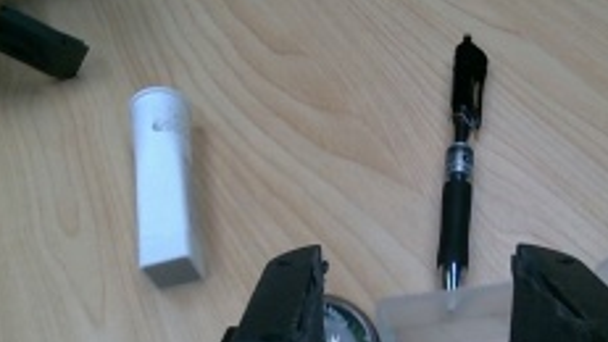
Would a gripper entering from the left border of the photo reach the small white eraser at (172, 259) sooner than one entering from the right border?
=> yes
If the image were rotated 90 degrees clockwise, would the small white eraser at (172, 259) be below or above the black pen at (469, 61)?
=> above
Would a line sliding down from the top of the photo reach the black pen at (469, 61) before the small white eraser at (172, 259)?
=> yes
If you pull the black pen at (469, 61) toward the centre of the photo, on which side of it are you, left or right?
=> left
